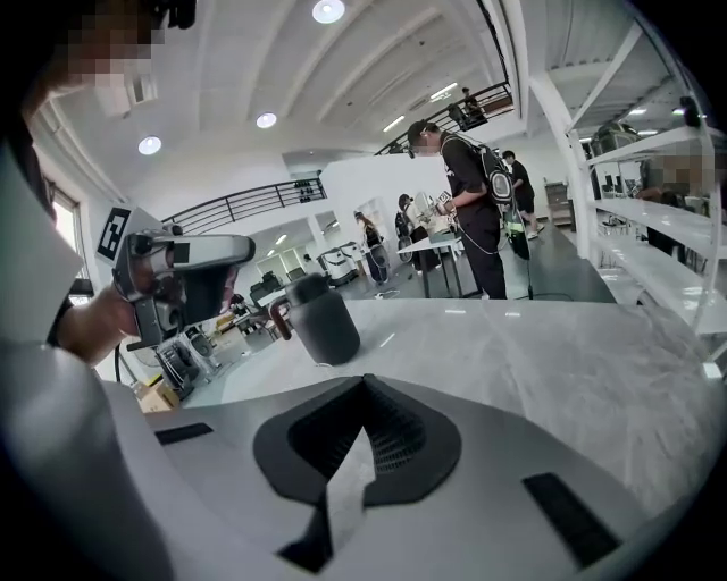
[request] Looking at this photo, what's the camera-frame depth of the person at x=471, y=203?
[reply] About 0.98 meters.
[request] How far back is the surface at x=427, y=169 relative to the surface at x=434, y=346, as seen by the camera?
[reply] Just about 2.57 meters.
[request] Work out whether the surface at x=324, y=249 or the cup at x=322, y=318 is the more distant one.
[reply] The surface at x=324, y=249 is the farther one.
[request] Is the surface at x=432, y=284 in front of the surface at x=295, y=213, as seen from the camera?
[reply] yes
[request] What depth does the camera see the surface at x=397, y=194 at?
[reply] Roughly 3.60 meters.
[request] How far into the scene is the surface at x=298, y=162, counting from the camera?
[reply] Roughly 5.33 meters from the viewpoint.
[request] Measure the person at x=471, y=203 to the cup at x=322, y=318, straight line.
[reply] They're about 1.21 meters apart.
